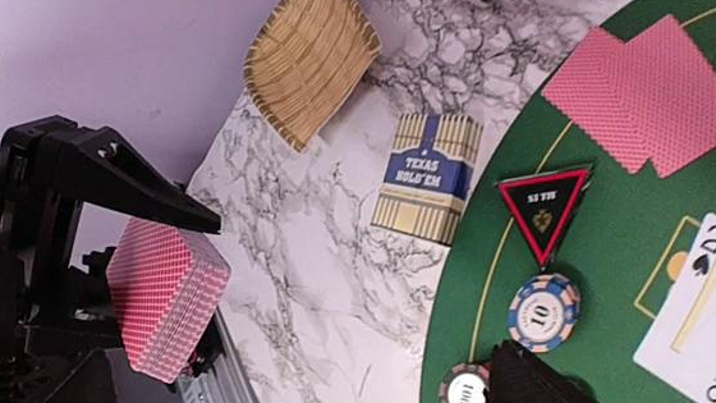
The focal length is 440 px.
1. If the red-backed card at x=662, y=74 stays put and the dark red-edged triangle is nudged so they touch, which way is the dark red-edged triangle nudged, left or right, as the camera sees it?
right
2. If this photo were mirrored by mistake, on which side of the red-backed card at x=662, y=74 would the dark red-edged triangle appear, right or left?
right
